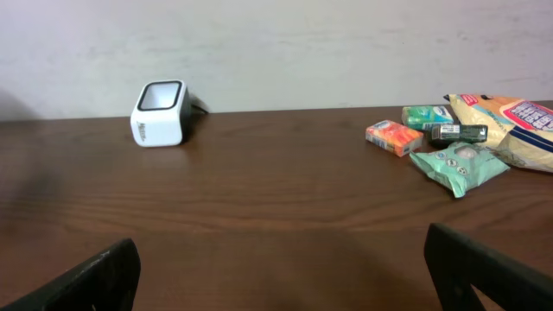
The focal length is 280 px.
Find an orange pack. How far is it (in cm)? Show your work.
Position in the image: (394, 136)
Opposite edges: (368, 127), (419, 147)
Size in the image = √((419 - 368)² + (147 - 127)²) = 55 px
True size ≈ 8.2 cm
Depth = focal length · true size / size in the image = 280 · 8.2 / 55 = 41.7 cm
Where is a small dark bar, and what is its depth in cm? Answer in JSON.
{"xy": [459, 132], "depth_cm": 40.4}
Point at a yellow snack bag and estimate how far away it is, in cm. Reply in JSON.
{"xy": [514, 126], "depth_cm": 39.9}
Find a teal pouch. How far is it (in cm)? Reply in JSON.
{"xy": [459, 164], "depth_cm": 35.1}
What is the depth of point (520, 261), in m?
0.271
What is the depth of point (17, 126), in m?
0.633
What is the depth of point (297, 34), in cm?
52.9
